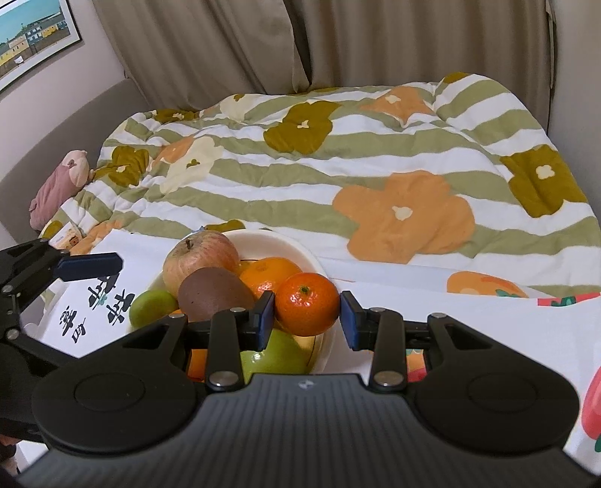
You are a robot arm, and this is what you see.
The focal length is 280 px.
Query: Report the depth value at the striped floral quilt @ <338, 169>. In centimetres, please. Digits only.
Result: 66.4
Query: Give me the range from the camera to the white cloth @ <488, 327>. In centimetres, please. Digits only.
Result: 17.8
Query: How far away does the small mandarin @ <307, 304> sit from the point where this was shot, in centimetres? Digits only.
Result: 12.6
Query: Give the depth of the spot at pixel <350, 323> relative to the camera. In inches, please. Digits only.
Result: 4.2
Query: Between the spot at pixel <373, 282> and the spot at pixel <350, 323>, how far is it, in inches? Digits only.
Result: 5.8
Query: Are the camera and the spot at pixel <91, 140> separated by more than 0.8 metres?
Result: Yes
